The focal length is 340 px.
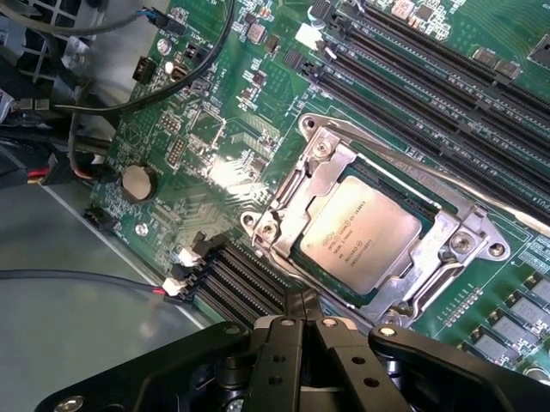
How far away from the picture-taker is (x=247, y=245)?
175mm

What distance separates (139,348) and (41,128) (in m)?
0.161

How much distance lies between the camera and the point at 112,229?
207mm

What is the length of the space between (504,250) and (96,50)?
0.806ft

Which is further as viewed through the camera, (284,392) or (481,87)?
(481,87)

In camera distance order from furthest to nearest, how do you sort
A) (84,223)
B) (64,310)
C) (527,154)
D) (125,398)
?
1. (84,223)
2. (64,310)
3. (527,154)
4. (125,398)

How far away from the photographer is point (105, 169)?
0.194m

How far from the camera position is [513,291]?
0.135m

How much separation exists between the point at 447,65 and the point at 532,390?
0.112m

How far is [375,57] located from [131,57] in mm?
145

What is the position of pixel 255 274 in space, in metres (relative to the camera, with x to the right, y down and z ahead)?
(-0.010, 0.033, 0.174)

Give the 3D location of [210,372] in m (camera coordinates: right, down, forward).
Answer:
(-0.018, 0.046, 0.094)

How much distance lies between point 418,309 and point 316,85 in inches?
4.24

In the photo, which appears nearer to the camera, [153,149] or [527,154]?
[527,154]

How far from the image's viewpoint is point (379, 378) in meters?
0.077

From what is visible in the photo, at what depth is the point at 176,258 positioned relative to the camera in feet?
0.635

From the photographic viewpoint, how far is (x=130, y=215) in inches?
7.90

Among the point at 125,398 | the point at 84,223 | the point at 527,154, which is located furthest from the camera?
the point at 84,223

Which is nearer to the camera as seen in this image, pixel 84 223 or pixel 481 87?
pixel 481 87

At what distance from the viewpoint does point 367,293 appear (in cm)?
14.9

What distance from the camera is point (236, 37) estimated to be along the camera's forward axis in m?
0.161

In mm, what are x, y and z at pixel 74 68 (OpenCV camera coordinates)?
(-128, -91, 215)

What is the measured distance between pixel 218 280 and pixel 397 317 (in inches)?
3.57
